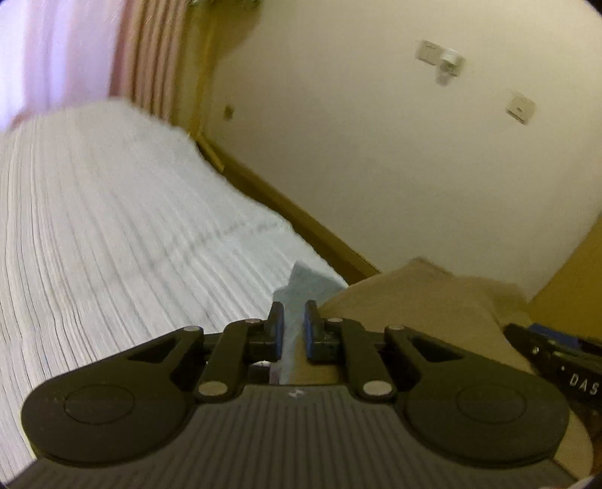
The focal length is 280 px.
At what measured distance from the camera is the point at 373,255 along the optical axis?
4.219ft

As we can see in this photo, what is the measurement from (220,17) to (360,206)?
1290mm

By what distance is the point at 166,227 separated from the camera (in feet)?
1.334

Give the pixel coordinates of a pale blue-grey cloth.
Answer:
[307, 282]

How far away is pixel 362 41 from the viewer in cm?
93.3

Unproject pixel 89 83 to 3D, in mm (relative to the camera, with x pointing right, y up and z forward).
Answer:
(-964, 730, 853)

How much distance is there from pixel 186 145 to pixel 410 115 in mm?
835

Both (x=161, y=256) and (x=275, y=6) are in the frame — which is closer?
(x=161, y=256)

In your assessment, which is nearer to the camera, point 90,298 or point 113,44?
point 90,298

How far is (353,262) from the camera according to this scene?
1.345 metres

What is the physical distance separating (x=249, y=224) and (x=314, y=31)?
1.087 m

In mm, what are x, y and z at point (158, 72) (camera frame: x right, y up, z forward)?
(-694, 836, 1059)

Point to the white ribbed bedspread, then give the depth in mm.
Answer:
(112, 233), 360 mm

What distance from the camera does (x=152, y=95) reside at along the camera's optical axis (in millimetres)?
1118

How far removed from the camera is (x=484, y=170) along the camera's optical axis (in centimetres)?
86.3

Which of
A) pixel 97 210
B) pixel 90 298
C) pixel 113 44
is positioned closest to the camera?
pixel 90 298

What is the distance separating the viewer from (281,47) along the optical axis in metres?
1.123

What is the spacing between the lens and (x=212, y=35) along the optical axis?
3.834 ft
